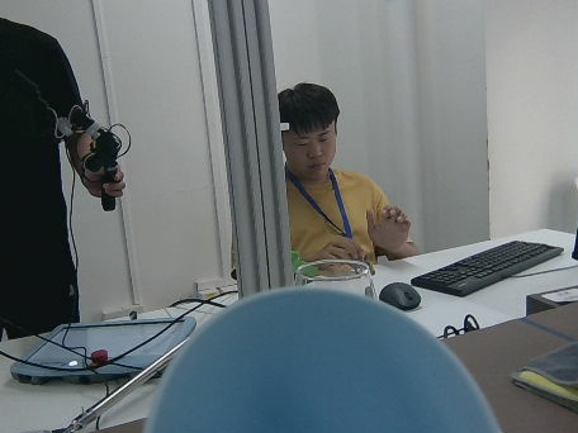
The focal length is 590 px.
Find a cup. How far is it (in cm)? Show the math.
Location: (341, 275)
Endpoints: (298, 268), (372, 280)
Span in pixels = sqrt((372 - 298)**2 + (280 - 268)**2) = 75 px
Actual span ~ 6.3 cm
Depth = focal length * actual span / span in pixels = 590 * 6.3 / 75 = 49.6 cm
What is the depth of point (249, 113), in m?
0.636
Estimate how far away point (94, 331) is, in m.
1.179
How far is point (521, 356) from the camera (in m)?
0.742
